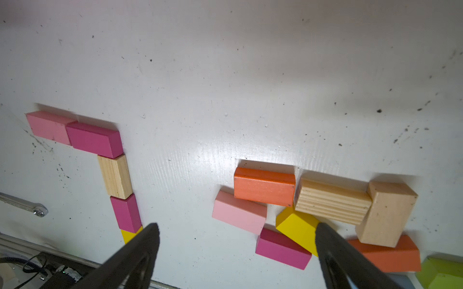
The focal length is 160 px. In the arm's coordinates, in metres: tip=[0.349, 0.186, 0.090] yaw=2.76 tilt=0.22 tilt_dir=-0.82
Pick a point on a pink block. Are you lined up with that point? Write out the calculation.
Pink block: pixel (241, 213)
Where the gripper would land: (251, 164)
Offset right in the picture ≈ -0.007 m
Offset up in the picture ≈ -0.050 m
Picture right, in the arm's axes = (cos(yaw), sin(yaw)) = (cos(2.76), sin(2.76)) = (-0.928, 0.372)
Picture up, in the arm's axes = (-sin(yaw), cos(yaw)) = (-0.372, -0.928)
Move = offset right × picture right + offset up × picture up = -0.007 × (-0.928, 0.372) + (-0.050) × (-0.372, -0.928) = (0.025, 0.044) m
Target = tip + move = (0.349, 0.186) + (0.025, 0.044) = (0.374, 0.230) m
Length of the move = √(0.025² + 0.044²) = 0.051 m
Lined up (within 0.02 m)? 0.051 ≥ 0.02, so no
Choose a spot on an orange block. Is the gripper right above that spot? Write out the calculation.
Orange block: pixel (399, 259)
Where the gripper would land: (251, 164)
Offset right in the picture ≈ 0.150 m
Offset up in the picture ≈ -0.077 m
Picture right, in the arm's axes = (cos(yaw), sin(yaw)) = (cos(2.76), sin(2.76)) = (-0.928, 0.372)
Picture up, in the arm's axes = (-sin(yaw), cos(yaw)) = (-0.372, -0.928)
Move = offset right × picture right + offset up × picture up = 0.150 × (-0.928, 0.372) + (-0.077) × (-0.372, -0.928) = (-0.111, 0.127) m
Target = tip + move = (0.349, 0.186) + (-0.111, 0.127) = (0.238, 0.313) m
Length of the move = √((-0.111)² + 0.127²) = 0.169 m
Lined up (within 0.02 m)? 0.169 ≥ 0.02, so no
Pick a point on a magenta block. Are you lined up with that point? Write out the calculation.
Magenta block: pixel (95, 140)
Where the gripper would land: (251, 164)
Offset right in the picture ≈ -0.179 m
Offset up in the picture ≈ 0.017 m
Picture right, in the arm's axes = (cos(yaw), sin(yaw)) = (cos(2.76), sin(2.76)) = (-0.928, 0.372)
Picture up, in the arm's axes = (-sin(yaw), cos(yaw)) = (-0.372, -0.928)
Move = offset right × picture right + offset up × picture up = -0.179 × (-0.928, 0.372) + 0.017 × (-0.372, -0.928) = (0.160, -0.082) m
Target = tip + move = (0.349, 0.186) + (0.160, -0.082) = (0.509, 0.104) m
Length of the move = √(0.160² + (-0.082)²) = 0.180 m
Lined up (within 0.02 m)? 0.180 ≥ 0.02, so no
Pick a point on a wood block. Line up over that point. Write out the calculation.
Wood block: pixel (380, 229)
Where the gripper would land: (251, 164)
Offset right in the picture ≈ 0.123 m
Offset up in the picture ≈ -0.043 m
Picture right, in the arm's axes = (cos(yaw), sin(yaw)) = (cos(2.76), sin(2.76)) = (-0.928, 0.372)
Picture up, in the arm's axes = (-sin(yaw), cos(yaw)) = (-0.372, -0.928)
Move = offset right × picture right + offset up × picture up = 0.123 × (-0.928, 0.372) + (-0.043) × (-0.372, -0.928) = (-0.098, 0.086) m
Target = tip + move = (0.349, 0.186) + (-0.098, 0.086) = (0.251, 0.272) m
Length of the move = √((-0.098)² + 0.086²) = 0.130 m
Lined up to begin with (within 0.02 m)? 0.130 ≥ 0.02, so no
